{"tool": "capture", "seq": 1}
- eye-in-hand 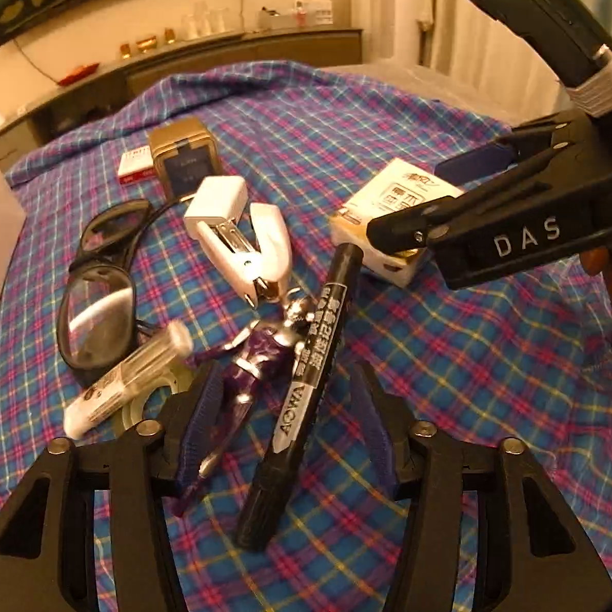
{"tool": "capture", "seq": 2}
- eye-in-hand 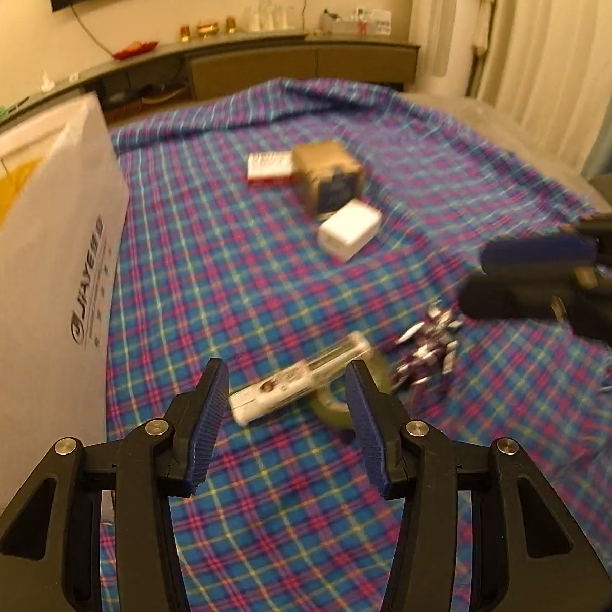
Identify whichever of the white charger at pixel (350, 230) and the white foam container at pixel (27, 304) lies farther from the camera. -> The white charger
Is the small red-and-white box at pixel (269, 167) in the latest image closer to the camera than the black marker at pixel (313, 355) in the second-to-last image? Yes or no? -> No
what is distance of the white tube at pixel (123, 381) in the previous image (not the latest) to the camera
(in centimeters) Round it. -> Roughly 12 cm
